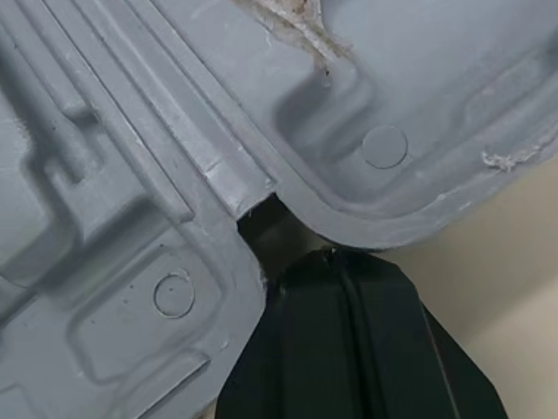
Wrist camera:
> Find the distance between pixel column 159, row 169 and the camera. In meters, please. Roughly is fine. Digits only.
0.09
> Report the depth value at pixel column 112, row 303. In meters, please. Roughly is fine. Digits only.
0.11
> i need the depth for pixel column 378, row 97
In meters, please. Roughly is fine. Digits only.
0.10
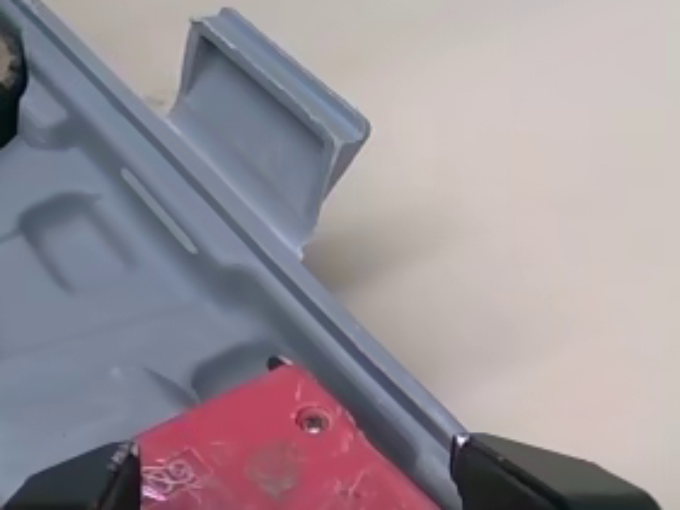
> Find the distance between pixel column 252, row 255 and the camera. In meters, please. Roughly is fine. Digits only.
0.15
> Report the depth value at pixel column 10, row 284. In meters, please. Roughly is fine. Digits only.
0.16
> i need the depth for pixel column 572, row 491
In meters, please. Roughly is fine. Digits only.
0.09
